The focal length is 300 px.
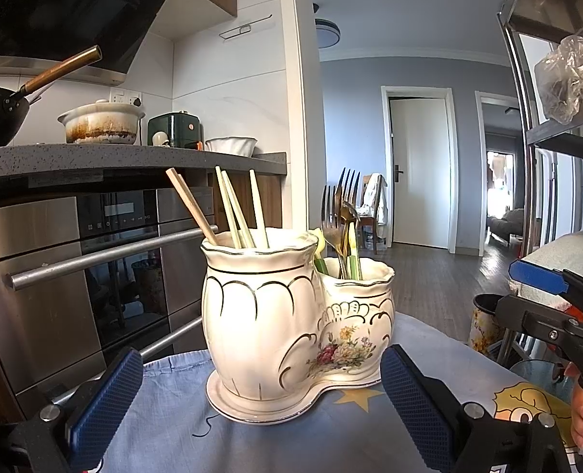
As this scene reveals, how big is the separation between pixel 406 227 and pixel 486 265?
120.9 cm

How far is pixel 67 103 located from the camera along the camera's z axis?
77.9 cm

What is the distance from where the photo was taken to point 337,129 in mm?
3671

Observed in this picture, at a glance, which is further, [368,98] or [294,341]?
[368,98]

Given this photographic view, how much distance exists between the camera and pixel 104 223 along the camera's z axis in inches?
17.89

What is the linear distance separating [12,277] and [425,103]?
13.671 ft

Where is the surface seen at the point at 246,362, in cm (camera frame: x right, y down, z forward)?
(-3.0, 8.7, 19.0)

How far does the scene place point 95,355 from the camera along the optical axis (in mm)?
423

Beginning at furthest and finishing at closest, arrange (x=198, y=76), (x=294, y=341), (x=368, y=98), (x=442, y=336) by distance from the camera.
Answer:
1. (x=368, y=98)
2. (x=198, y=76)
3. (x=442, y=336)
4. (x=294, y=341)

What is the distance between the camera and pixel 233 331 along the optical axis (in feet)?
0.614

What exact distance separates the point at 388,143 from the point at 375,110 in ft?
1.521

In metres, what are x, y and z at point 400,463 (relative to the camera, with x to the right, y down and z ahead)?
(0.087, 0.163, 0.160)

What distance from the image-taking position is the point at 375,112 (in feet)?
11.363

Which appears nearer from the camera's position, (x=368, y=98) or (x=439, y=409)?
(x=439, y=409)

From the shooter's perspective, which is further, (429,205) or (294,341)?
(429,205)

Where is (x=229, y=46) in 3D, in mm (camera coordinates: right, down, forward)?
(-254, -883, 1136)

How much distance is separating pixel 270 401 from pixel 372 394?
4.27 inches

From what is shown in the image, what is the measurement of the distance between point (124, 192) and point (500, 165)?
4592mm

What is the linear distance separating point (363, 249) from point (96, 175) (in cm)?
308.7

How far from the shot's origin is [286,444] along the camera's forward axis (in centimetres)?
18.6

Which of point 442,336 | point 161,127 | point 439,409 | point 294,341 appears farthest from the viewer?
point 161,127

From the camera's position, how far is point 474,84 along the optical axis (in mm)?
2875

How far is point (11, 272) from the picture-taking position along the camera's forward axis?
284 mm
